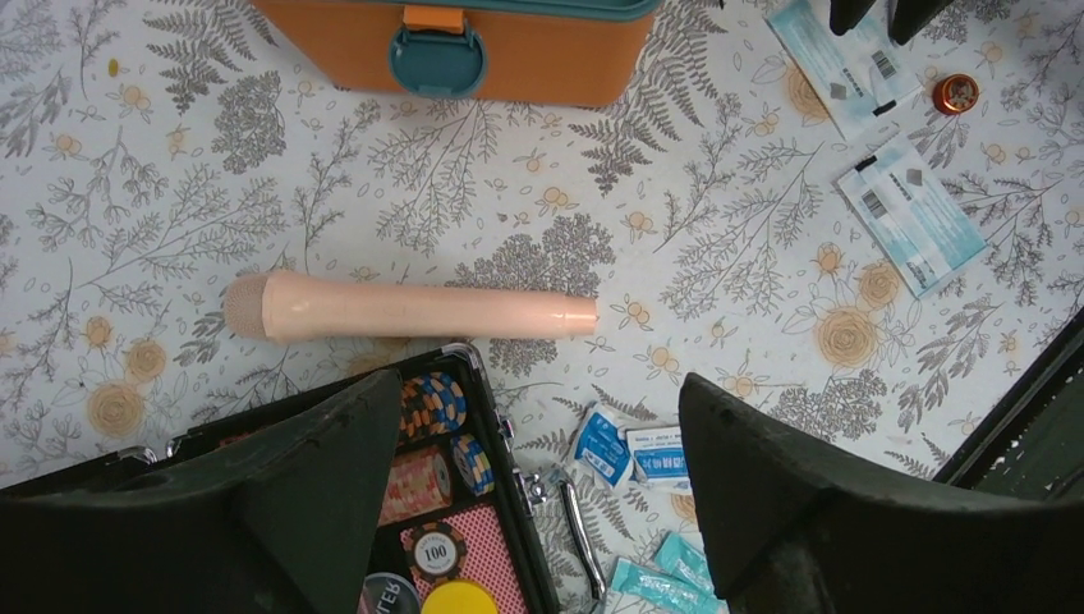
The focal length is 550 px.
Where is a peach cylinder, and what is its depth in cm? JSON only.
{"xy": [409, 311], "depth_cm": 34.3}
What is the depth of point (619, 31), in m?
0.26
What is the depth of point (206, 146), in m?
0.38
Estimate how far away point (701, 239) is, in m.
0.38
